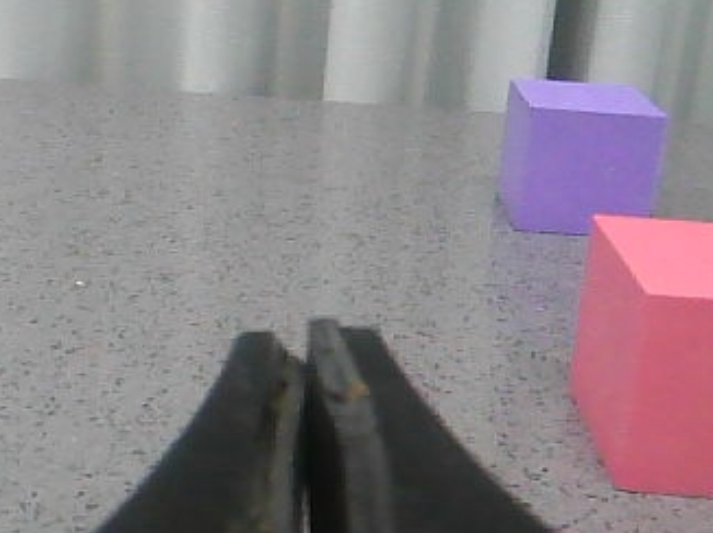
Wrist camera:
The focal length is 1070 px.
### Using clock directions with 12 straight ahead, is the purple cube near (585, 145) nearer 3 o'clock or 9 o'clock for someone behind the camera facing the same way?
3 o'clock

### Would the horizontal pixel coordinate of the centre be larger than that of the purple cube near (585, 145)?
no

